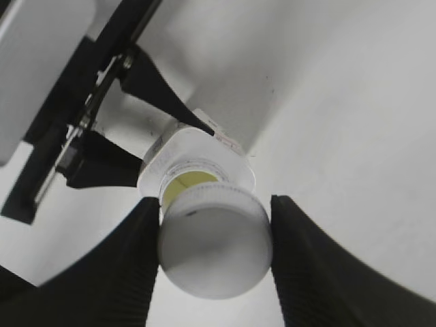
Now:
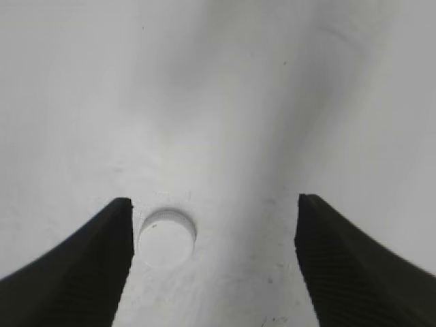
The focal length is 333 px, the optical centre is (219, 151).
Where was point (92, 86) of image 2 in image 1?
[415, 70]
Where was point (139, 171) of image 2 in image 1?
[408, 146]
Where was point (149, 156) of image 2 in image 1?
[422, 137]
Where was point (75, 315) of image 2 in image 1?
on the gripper
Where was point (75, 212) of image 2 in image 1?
[343, 159]
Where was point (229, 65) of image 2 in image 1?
out of view
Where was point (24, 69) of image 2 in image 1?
[375, 38]
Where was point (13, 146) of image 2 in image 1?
[330, 90]
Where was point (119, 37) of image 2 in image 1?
out of view
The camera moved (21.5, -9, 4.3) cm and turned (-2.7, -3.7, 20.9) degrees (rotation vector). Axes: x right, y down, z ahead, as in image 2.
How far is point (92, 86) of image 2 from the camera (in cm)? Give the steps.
Match in image 1: (415, 70)
Lens distortion: small
With the camera's turn undone = (415, 70) rotated by (2.7, 3.7, -20.9) degrees = (401, -23)
Parallax in x = 401 - 92 = 309 px
Pixels from centre = 401 - 219 = 182 px
Depth = (focal length * move right - pixels from centre * move ahead) / parallax = (333 * 21.5 - 182 * 4.3) / 309 = (7159.5 - 782.6) / 309 = 6376.9 / 309 = 20.6 cm
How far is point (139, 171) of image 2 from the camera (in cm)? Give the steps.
Match in image 1: (408, 146)
Lens distortion: small
With the camera's turn undone = (408, 146) rotated by (2.7, 3.7, -20.9) degrees = (420, 56)
Parallax in x = 420 - 139 = 281 px
Pixels from centre = 420 - 219 = 201 px
Depth = (focal length * move right - pixels from centre * move ahead) / parallax = (333 * 21.5 - 201 * 4.3) / 281 = (7159.5 - 864.3) / 281 = 6295.2 / 281 = 22.4 cm
